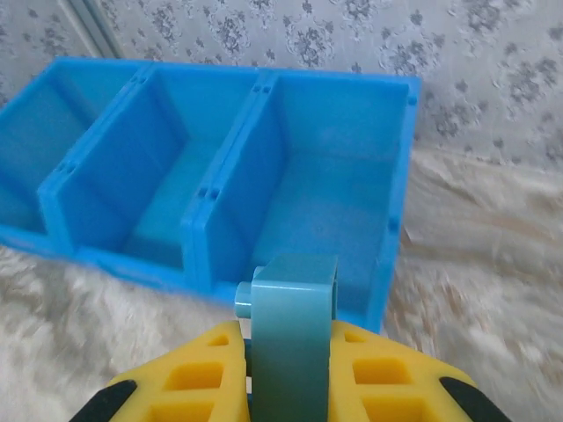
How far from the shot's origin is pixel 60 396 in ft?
1.035

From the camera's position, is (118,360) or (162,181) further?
(162,181)

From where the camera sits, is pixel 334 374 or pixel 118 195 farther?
pixel 118 195

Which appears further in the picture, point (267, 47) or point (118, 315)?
point (267, 47)

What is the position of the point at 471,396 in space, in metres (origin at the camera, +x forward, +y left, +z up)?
(0.057, -0.031, -0.031)

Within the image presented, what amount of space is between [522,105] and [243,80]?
0.957 ft

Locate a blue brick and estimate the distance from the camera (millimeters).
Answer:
(293,302), 76 millimeters

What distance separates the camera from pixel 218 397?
2.29 inches

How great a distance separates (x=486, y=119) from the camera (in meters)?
0.375

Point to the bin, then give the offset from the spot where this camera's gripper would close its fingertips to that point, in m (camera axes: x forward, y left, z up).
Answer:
[388,264], offset (0.136, -0.069, 0.000)

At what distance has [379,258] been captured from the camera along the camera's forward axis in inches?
9.11

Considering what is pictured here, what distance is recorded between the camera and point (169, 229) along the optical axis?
0.401 meters

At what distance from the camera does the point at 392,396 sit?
0.058 metres

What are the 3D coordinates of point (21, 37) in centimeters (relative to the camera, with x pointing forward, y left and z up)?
(47.5, 36.4, 24.3)

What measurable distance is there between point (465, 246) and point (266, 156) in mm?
223

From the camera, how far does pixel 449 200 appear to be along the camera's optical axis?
0.378 metres

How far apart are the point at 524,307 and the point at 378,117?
0.738 feet

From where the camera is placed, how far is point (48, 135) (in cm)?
44.7

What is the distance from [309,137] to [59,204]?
0.880 ft
